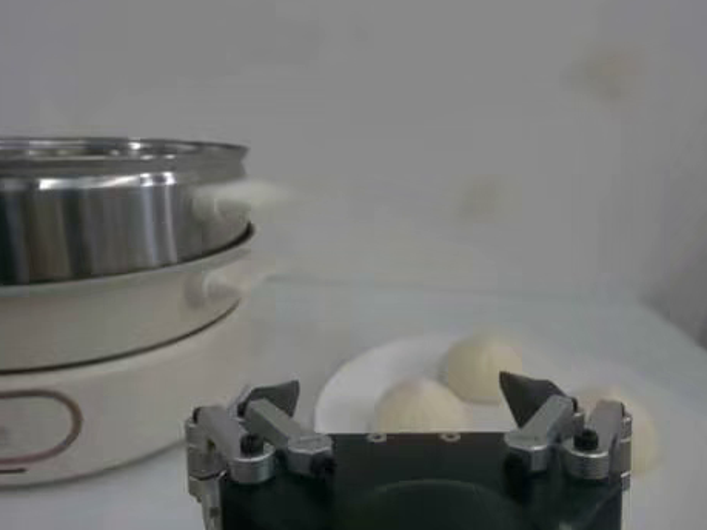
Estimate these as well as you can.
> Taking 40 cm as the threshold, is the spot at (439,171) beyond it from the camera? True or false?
True.
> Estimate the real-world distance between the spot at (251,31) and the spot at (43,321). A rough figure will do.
Approx. 53 cm.
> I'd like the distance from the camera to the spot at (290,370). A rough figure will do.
Approx. 53 cm.
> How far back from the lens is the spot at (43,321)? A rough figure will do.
Approx. 32 cm.
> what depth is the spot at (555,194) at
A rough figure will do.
Approx. 72 cm.
